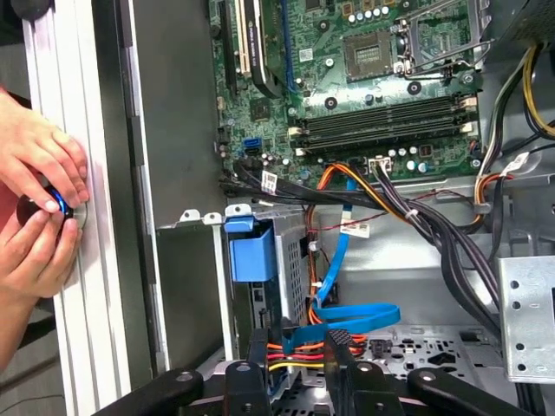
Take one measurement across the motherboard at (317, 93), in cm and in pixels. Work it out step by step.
Actual size ≈ 24.6 cm
Endpoints: (217, 93), (476, 93)
Apparent size = 476 - 217 = 259 px
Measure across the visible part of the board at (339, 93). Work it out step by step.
Actual size ≈ 24.4 cm
Endpoints: (217, 93), (474, 93)
Apparent size = 474 - 217 = 257 px
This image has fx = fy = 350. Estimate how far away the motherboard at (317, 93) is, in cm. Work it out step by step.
Depth = focal length × actual size / apparent size = 350 × 24.6 / 259 = 33.2 cm
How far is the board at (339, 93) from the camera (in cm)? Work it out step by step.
Depth = focal length × actual size / apparent size = 350 × 24.4 / 257 = 33.2 cm
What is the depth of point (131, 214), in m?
0.217
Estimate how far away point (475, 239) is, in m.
0.255
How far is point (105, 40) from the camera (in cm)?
21.7
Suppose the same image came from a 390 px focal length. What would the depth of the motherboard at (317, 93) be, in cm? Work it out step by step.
Depth = focal length × actual size / apparent size = 390 × 24.6 / 259 = 37.0 cm
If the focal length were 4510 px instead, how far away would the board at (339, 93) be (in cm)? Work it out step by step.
Depth = focal length × actual size / apparent size = 4510 × 24.4 / 257 = 428.2 cm
